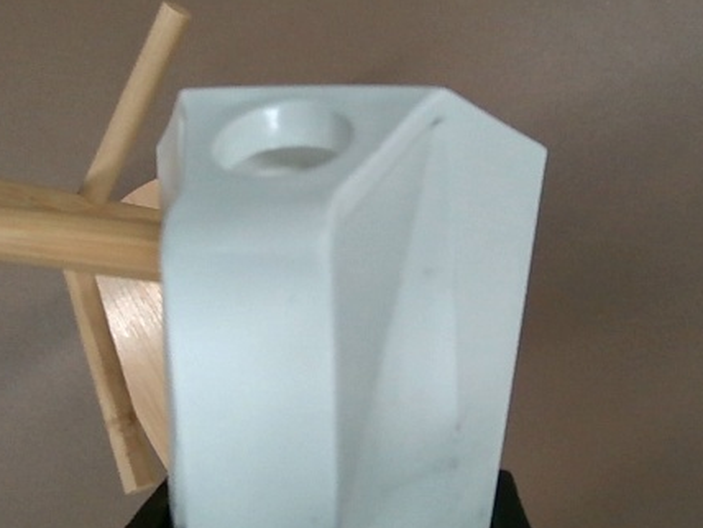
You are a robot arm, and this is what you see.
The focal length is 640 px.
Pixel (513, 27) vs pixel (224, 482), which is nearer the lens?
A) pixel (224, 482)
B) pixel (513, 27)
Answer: A) pixel (224, 482)
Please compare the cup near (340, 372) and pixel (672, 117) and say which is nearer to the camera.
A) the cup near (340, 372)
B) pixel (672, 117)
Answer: A) the cup near (340, 372)
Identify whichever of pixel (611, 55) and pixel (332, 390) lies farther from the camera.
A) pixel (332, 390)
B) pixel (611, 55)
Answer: B) pixel (611, 55)
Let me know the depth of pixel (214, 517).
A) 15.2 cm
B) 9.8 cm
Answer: B) 9.8 cm
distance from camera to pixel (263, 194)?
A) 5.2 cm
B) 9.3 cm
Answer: B) 9.3 cm
